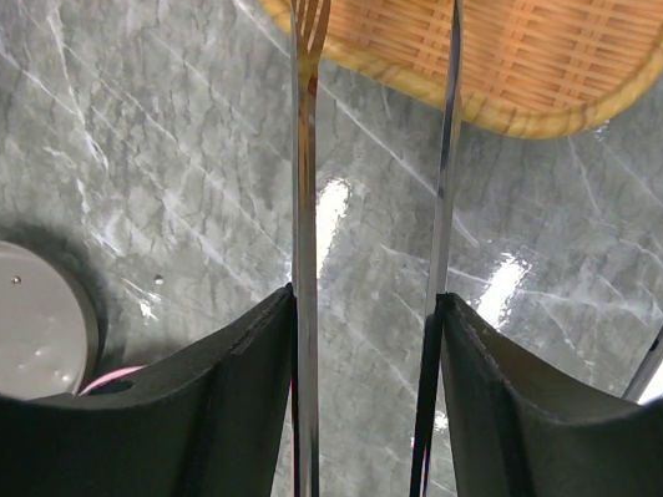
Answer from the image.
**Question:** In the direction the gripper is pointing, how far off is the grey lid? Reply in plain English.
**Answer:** About 5.0 centimeters, forward only.

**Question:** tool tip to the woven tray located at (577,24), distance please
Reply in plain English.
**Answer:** Approximately 15.7 centimeters.

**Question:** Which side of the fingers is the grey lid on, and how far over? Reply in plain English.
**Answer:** Something like 19.3 centimeters left.

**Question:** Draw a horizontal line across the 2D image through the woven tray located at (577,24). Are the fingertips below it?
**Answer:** Yes.

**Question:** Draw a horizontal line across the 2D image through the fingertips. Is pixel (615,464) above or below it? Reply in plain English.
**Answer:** In the 2D image, pixel (615,464) is below the fingertips.

